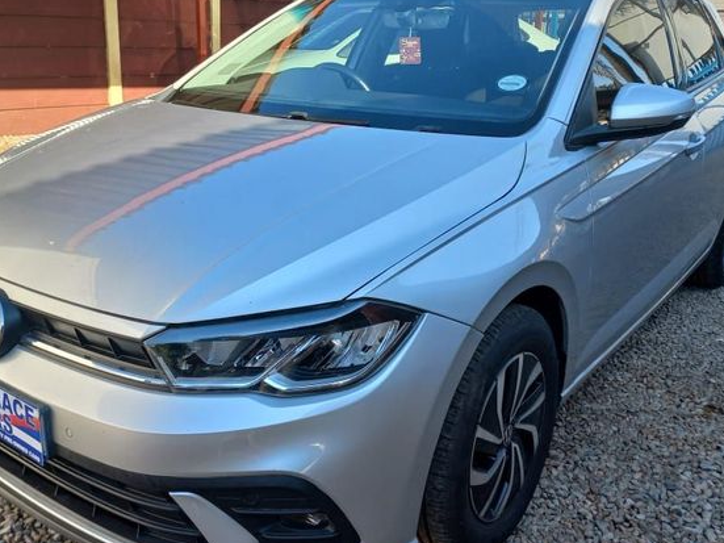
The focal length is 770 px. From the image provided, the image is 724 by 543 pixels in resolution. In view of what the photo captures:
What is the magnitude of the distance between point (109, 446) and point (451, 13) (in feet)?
6.46

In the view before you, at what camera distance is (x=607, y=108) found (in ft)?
8.20

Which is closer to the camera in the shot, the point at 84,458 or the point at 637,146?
the point at 84,458

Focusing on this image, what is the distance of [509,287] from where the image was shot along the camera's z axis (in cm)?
190

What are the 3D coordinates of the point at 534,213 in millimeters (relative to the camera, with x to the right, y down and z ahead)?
(446, -151, 2035)

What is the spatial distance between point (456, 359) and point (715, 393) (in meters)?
1.92

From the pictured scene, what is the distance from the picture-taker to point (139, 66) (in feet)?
33.1

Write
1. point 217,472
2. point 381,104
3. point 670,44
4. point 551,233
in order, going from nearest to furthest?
point 217,472 < point 551,233 < point 381,104 < point 670,44

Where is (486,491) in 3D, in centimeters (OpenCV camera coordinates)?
(32, 57, 205)

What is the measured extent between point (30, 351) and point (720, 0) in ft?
139

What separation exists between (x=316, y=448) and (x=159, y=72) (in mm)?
9707

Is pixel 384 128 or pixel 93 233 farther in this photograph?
pixel 384 128

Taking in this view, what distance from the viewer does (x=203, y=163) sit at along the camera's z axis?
2.10 metres

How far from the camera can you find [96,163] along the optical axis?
219cm

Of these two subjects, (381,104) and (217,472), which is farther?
(381,104)

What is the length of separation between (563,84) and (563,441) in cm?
125

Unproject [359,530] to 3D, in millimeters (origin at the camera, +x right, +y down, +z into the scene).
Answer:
(-7, 549, 1642)

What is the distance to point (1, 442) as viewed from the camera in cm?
178

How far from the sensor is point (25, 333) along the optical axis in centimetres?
171

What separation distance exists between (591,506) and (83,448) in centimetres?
158

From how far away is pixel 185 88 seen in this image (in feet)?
9.91

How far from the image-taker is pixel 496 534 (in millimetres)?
2097

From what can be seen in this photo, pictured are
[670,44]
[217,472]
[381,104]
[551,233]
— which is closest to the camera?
[217,472]
